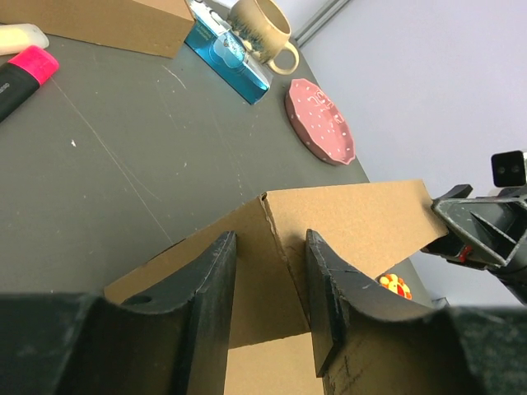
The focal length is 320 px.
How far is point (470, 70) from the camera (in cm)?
62.3
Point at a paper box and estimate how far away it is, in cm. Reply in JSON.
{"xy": [149, 26], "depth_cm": 36.2}
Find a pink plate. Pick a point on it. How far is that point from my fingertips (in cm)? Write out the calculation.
Where the fingertips would meet: pixel (269, 239), depth ~ 14.9 cm
Pink plate: pixel (321, 127), depth ~ 64.3 cm
Ahead = object depth - fingertip depth = 64.3 - 14.9 = 49.4 cm
Right of the fingertips ~ 10.7 cm
Down from the fingertips ~ -16.1 cm
Straight-line distance = sqrt(ahead**2 + right**2 + down**2) = sqrt(49.4**2 + 10.7**2 + (-16.1)**2) = 53.0 cm
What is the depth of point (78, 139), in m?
0.286
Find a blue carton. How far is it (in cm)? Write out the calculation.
Location: (211, 39)
Edges: (210, 65), (237, 37)
Span in the image = sqrt((237 - 210)**2 + (65 - 37)**2) = 39 px
Real span ~ 5.7 cm
Depth = focal length * real span / span in the image = 320 * 5.7 / 39 = 46.8 cm
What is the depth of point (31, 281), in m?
0.218
